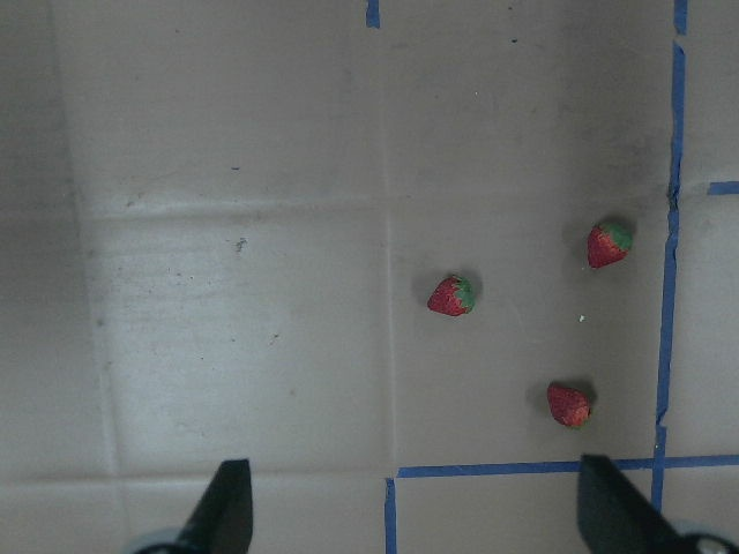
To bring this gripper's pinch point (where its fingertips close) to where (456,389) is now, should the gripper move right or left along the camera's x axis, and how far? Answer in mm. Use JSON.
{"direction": "right", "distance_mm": 61}

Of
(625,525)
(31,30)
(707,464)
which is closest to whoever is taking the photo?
(625,525)

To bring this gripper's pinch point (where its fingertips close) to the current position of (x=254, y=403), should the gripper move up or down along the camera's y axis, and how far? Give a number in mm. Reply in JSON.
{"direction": "down", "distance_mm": 50}

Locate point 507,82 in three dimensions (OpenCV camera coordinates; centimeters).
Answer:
(10.6, -15.2, 41.6)

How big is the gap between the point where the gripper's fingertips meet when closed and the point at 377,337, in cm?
29.3

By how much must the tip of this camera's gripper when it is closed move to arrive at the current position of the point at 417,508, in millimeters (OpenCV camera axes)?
(29, 149, 321)

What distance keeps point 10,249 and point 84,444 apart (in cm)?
17.8

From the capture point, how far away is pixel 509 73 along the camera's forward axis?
414 millimetres

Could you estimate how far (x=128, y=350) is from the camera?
0.46 m

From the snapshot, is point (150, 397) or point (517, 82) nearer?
point (517, 82)

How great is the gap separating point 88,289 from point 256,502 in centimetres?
23.7

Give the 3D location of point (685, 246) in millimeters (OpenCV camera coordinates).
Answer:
(257, -27, 437)

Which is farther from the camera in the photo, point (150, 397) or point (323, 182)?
point (150, 397)

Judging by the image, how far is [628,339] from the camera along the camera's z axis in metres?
0.45

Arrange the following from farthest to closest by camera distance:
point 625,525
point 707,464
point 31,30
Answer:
point 707,464 > point 31,30 > point 625,525

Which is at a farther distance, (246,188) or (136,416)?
(136,416)

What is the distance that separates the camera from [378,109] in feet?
1.38

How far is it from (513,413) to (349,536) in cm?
18.6

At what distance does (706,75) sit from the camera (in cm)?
41.3

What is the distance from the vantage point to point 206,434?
0.47 m

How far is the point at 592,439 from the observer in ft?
1.54

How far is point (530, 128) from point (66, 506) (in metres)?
0.52

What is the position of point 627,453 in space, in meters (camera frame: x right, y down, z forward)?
(0.225, 0.153, 0.470)

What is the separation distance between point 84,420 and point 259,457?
154mm

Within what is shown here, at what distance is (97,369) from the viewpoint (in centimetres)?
45.8

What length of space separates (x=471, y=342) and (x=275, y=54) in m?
0.28

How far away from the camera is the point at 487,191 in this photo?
431mm
